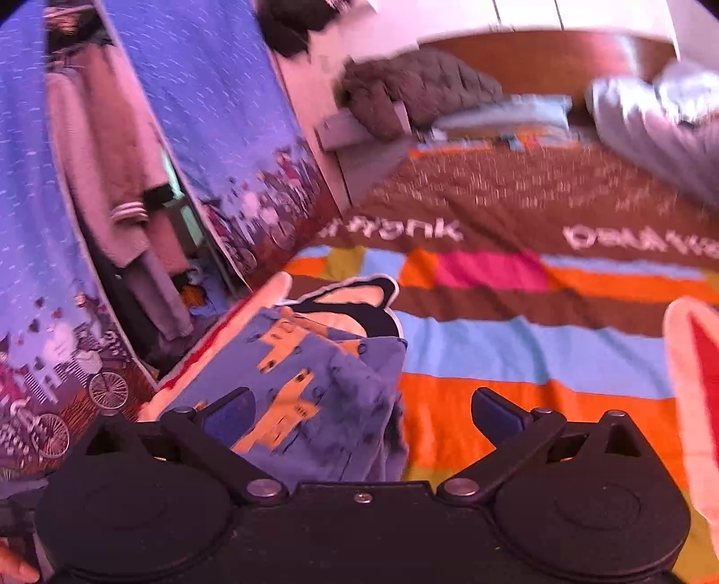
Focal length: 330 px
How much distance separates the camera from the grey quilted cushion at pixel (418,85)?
Approx. 1191 mm.
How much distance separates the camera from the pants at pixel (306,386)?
Approx. 278 mm.
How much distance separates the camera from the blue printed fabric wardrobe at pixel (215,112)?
Approx. 842 mm.
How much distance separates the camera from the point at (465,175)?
Approx. 812 mm.
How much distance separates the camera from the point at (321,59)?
Approx. 1386 mm.
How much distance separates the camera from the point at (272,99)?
Approx. 1016 mm.
